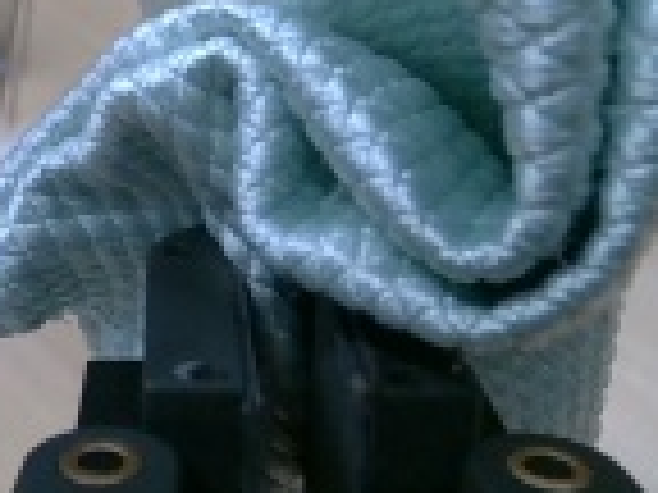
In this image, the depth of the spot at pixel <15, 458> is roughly 190 mm.
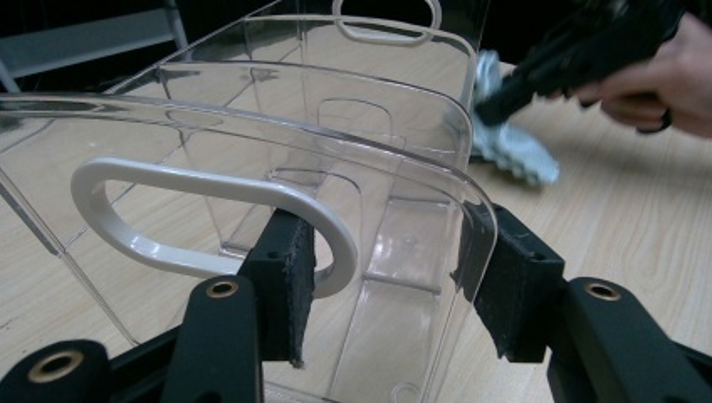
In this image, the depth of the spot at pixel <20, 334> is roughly 200 mm.
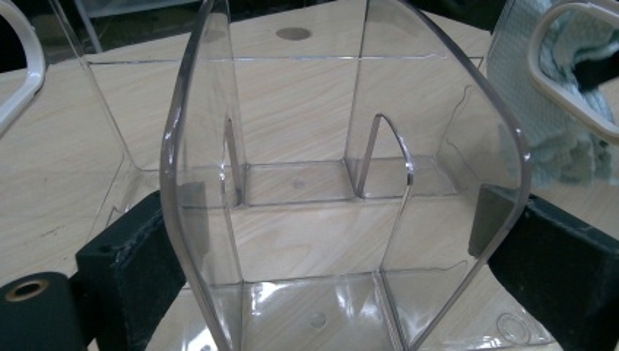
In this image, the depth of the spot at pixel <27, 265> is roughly 185 mm.
